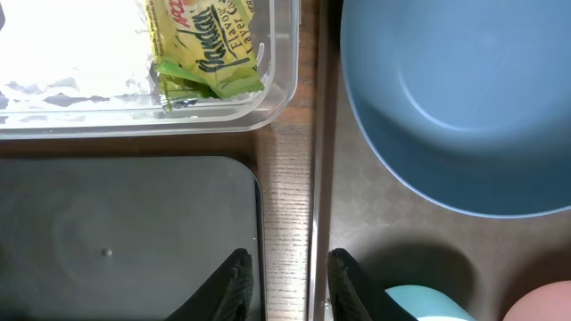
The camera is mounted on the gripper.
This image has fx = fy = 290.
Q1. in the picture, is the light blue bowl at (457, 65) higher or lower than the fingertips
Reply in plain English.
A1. In the picture, the light blue bowl at (457, 65) appears higher than the fingertips.

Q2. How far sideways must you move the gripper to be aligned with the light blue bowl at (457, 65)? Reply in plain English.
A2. Around 113mm right.

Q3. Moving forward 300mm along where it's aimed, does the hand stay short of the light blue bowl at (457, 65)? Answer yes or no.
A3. no

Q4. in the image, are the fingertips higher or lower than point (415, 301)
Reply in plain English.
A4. The fingertips are higher in the image.

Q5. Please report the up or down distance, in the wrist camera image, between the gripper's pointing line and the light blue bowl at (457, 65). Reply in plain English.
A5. Go 45mm up.

